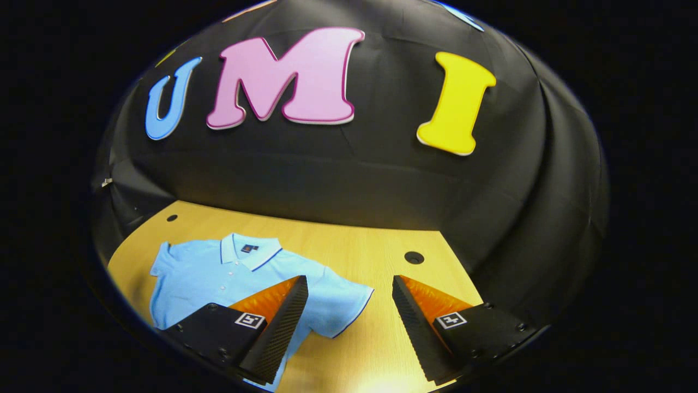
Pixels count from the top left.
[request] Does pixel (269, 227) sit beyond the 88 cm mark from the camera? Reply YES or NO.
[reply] NO
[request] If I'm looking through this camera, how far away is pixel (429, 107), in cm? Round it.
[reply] 30 cm
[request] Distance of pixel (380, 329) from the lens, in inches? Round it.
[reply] 8 in
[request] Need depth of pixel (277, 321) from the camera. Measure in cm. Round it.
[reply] 7 cm
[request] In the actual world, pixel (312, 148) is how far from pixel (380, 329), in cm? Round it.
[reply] 43 cm
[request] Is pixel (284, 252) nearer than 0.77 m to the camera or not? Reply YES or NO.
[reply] YES
